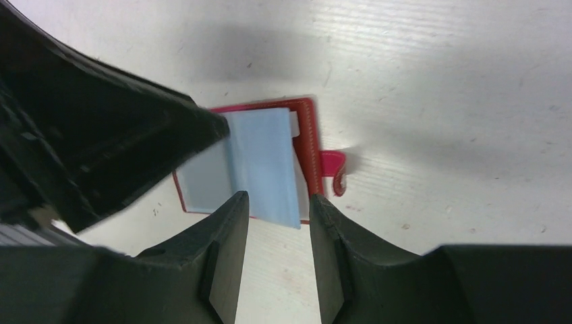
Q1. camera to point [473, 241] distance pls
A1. The camera is separated from point [473, 241] by 8.0 in.

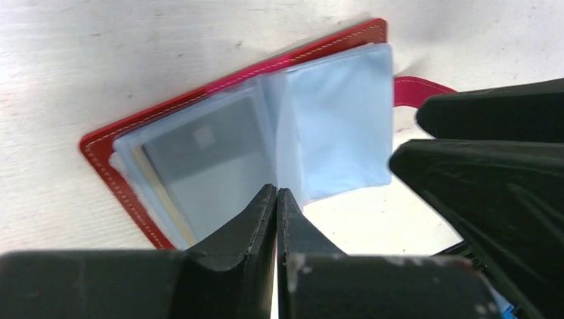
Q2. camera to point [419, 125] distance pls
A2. The camera is separated from point [419, 125] by 5.5 in.

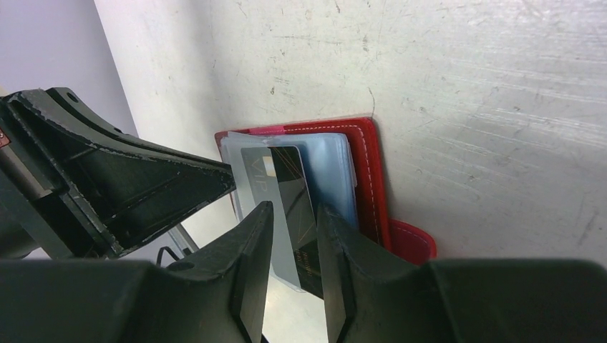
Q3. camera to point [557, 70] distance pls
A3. The camera is separated from point [557, 70] by 2.7 in.

